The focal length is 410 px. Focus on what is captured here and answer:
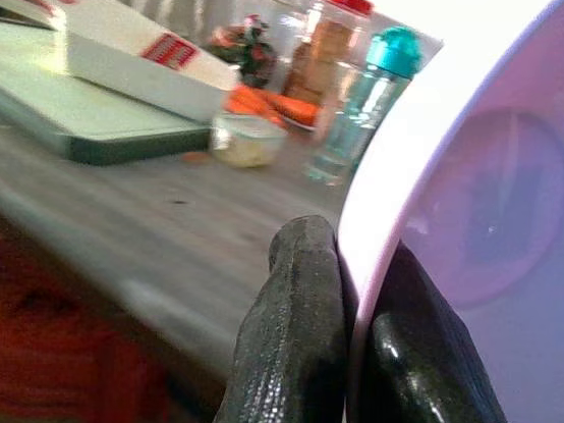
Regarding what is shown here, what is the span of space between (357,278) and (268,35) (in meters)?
0.81

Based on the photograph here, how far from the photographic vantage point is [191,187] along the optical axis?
0.39 m

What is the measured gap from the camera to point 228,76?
1.741 feet

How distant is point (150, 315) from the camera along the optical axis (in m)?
0.24

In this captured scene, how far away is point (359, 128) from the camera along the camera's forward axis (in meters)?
0.52

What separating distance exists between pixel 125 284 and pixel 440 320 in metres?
0.23

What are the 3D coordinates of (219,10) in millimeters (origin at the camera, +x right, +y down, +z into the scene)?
(-145, -466, 956)

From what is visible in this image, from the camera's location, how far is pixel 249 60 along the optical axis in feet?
2.52

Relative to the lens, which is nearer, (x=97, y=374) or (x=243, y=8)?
(x=97, y=374)

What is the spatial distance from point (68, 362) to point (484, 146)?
0.56 meters

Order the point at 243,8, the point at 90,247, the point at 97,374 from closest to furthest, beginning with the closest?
the point at 90,247
the point at 97,374
the point at 243,8

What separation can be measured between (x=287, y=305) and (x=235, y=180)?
386 mm

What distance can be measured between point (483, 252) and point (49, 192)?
29.2 cm

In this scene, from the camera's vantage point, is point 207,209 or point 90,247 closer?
point 90,247

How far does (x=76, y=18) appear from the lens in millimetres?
477

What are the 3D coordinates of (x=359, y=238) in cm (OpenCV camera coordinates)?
(1.3, 0.4, 6.9)

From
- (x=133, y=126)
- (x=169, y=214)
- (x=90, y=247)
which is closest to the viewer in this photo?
(x=90, y=247)

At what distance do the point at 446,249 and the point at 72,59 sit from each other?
1.592ft

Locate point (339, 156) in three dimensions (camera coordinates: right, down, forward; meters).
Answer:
(0.075, -0.071, 0.529)

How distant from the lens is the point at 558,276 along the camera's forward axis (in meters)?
0.13

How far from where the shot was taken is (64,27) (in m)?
0.46

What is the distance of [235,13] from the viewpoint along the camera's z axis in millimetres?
941

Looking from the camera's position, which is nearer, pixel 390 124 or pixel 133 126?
pixel 390 124
